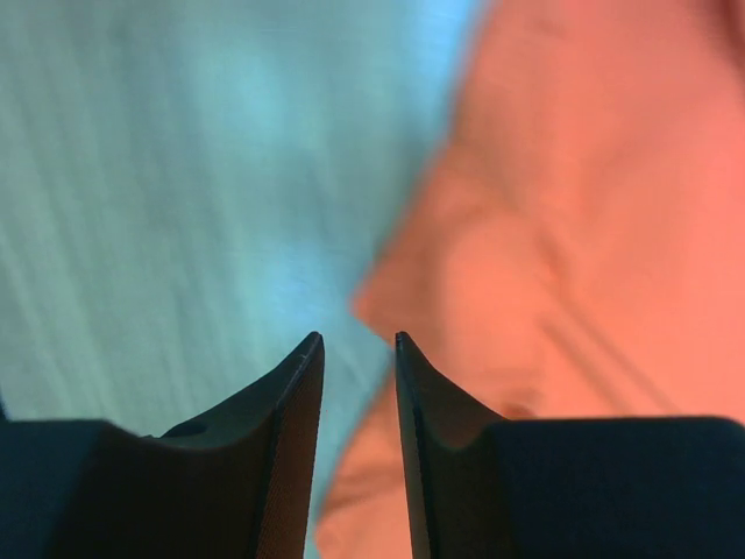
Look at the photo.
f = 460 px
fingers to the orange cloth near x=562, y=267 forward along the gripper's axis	4.8 cm
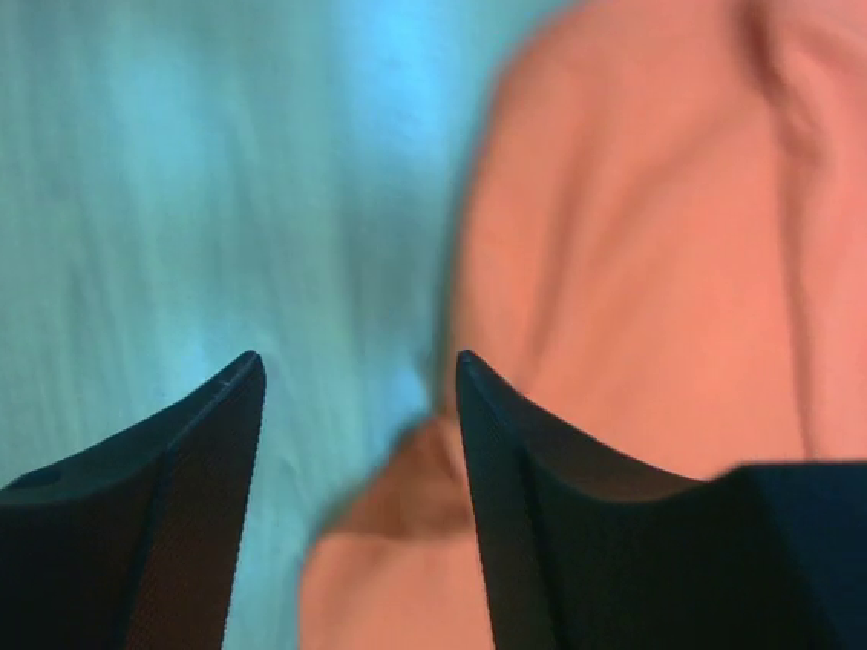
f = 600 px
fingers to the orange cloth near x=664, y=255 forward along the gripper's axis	8.8 cm
